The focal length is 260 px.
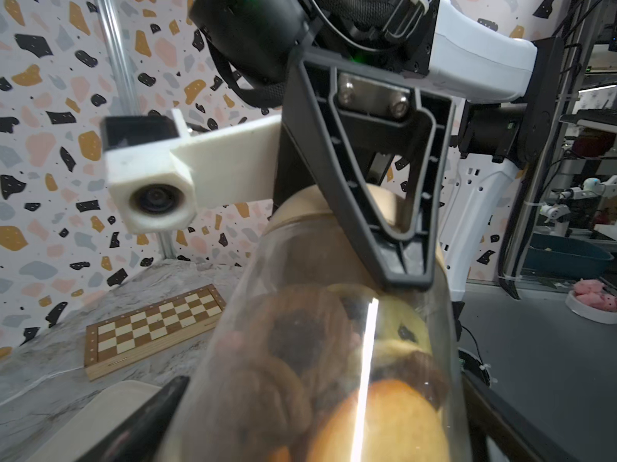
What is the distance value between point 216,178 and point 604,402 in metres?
0.611

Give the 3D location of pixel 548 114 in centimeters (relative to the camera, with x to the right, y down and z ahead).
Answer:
(30.2, -13.7, 31.0)

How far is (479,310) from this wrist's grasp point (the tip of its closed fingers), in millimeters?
614

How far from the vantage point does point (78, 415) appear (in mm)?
387

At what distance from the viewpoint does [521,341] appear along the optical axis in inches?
18.60

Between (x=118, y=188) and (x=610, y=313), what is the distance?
82.5 centimetres

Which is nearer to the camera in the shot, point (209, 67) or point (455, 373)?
point (455, 373)

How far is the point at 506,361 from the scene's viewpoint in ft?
1.421

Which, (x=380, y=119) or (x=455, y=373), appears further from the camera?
(x=380, y=119)

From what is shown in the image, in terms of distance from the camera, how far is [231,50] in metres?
0.170

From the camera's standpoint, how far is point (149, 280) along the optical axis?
74.0cm

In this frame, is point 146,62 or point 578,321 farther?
point 146,62

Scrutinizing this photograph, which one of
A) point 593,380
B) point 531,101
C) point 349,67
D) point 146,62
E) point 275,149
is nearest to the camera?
point 349,67

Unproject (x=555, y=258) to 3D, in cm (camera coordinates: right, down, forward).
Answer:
(66.4, 6.8, 64.6)

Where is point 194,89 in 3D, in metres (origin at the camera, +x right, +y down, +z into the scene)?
(-0.295, -0.344, 0.710)

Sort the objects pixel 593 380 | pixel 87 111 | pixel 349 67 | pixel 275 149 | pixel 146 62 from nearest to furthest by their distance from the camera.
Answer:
pixel 349 67 → pixel 275 149 → pixel 593 380 → pixel 87 111 → pixel 146 62

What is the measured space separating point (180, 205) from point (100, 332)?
532 millimetres

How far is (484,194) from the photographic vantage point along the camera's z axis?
12.93 inches

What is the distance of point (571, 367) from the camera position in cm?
41.5

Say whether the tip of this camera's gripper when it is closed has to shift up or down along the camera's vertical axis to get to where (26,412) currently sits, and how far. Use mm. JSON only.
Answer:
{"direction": "down", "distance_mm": 196}

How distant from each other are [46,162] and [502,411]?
81.6 cm

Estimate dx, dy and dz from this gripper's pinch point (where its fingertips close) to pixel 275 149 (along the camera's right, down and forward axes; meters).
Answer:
(-0.023, -0.092, 0.039)

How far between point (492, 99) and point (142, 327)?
0.656m

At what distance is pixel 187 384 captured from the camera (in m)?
0.091

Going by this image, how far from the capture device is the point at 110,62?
2.300ft

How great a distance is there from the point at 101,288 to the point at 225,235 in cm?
32.9

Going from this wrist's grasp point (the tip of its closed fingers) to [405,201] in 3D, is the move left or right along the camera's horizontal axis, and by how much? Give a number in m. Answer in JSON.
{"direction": "right", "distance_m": 0.026}
